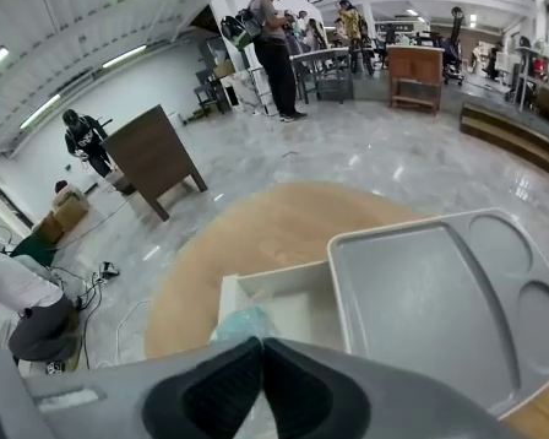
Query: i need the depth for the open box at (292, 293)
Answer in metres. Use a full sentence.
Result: Looking through the camera, the open box at (292, 293) is about 0.2 m away.
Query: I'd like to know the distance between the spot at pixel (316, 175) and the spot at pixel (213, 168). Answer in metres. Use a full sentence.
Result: Taking depth into account, the spot at pixel (316, 175) and the spot at pixel (213, 168) are 1.1 m apart.
